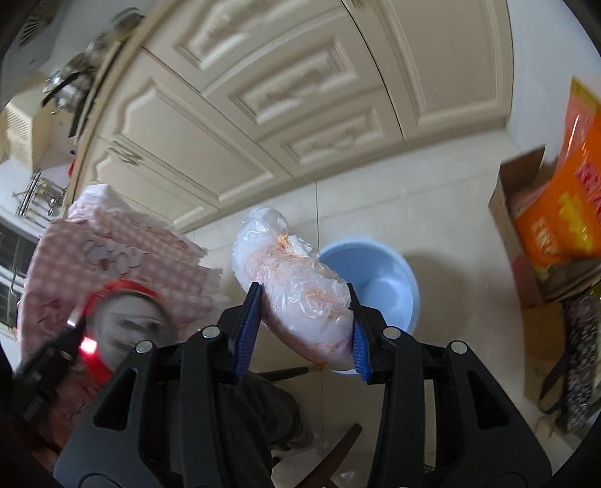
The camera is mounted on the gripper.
The depth of the spot at (x=141, y=371) is 53 mm.
The spot at (x=358, y=129) and the spot at (x=324, y=38) are 299 mm apart.
The spot at (x=160, y=174) sits 761 mm from the camera.
The range from the camera to the spot at (x=319, y=67) is 433 mm.
The spot at (x=378, y=265) and the spot at (x=160, y=174) sit about 822 mm from each other.
